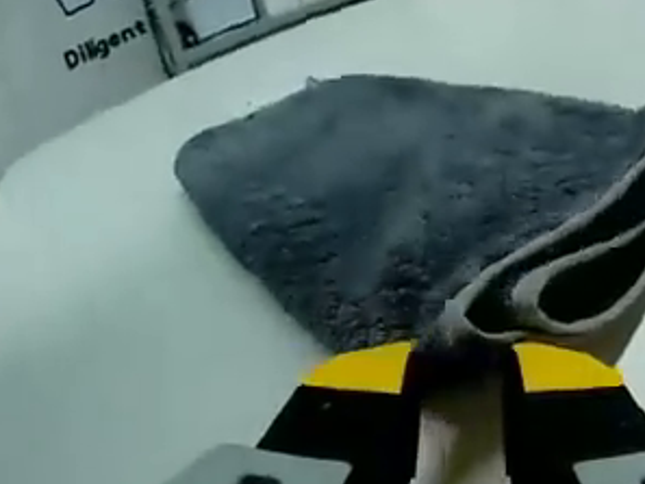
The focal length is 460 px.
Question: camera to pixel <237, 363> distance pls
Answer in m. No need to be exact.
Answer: 0.20m

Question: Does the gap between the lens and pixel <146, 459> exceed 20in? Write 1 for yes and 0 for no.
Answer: 0

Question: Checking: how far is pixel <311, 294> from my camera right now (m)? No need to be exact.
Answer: 0.20m

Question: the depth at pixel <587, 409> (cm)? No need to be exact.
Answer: 7cm

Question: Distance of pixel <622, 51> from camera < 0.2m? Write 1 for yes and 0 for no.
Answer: 0

